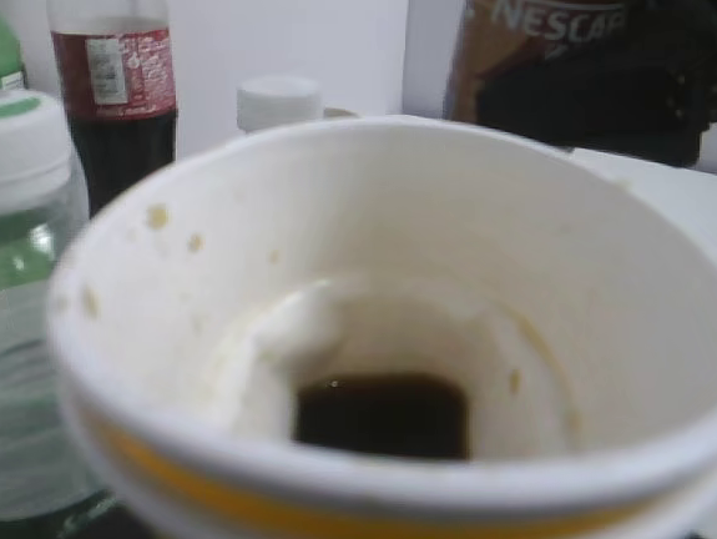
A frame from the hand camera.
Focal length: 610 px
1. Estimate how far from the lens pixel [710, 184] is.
Close to 55.1 cm.
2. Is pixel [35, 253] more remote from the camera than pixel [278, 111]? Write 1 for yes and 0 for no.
0
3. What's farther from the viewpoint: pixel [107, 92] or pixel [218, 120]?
I'd go with pixel [218, 120].
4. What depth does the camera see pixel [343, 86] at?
That's 69.4 cm.
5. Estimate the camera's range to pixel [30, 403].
It's roughly 15.3 cm from the lens.
